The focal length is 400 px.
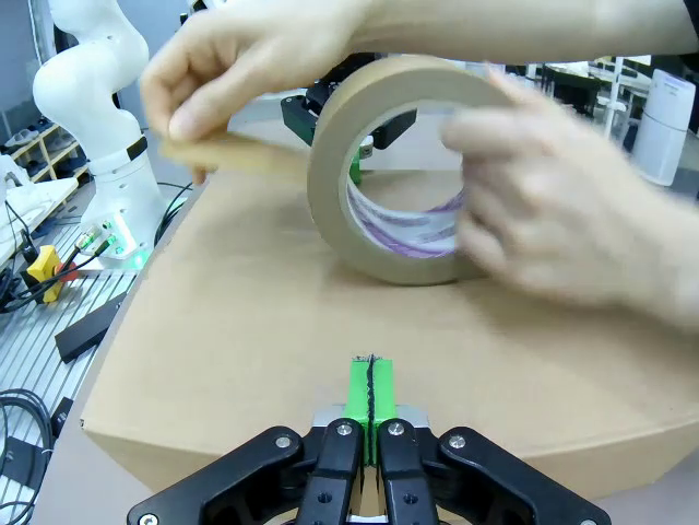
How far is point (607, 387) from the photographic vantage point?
0.155 m

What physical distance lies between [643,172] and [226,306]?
10.684 ft

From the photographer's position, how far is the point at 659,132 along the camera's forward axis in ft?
6.822

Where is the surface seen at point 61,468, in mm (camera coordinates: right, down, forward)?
(-229, 156, 224)

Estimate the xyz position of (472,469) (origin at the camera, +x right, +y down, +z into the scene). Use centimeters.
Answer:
(3.1, 5.0, 8.8)

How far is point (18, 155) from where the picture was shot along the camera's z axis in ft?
6.461

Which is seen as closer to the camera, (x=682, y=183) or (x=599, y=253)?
(x=599, y=253)

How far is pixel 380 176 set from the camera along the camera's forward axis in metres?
0.318

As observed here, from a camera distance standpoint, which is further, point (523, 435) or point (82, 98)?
point (82, 98)

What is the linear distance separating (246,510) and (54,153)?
3.547m

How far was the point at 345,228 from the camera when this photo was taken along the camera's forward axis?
196mm

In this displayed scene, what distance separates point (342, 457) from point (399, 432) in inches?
0.82

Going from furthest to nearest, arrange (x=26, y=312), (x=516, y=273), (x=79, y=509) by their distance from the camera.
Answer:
1. (x=26, y=312)
2. (x=79, y=509)
3. (x=516, y=273)

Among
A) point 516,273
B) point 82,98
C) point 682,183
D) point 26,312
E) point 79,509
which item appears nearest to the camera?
point 516,273

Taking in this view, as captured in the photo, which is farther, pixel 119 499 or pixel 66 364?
pixel 66 364

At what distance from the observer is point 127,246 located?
64.5 centimetres

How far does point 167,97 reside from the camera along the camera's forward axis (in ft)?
0.630

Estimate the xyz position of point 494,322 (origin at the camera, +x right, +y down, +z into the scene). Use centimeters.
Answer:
(7.4, 2.6, 19.2)

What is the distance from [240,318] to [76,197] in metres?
3.358

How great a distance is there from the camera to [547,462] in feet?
0.464

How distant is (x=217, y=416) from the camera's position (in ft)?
0.516

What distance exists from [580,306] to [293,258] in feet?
0.560

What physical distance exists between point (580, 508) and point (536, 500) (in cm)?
1.1
